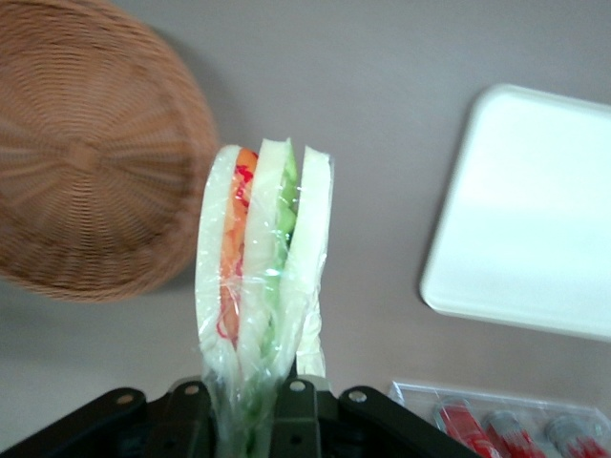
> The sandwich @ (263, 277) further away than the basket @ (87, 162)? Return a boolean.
False
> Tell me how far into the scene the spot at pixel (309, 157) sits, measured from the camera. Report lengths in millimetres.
That's 156 mm.
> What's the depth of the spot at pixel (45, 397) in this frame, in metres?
About 0.492 m from the camera.
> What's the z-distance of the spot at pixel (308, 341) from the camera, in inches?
I'd say 5.4 in.
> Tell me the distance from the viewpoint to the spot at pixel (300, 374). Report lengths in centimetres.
It's about 12.5 cm away.
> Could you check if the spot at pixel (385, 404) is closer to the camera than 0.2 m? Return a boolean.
True
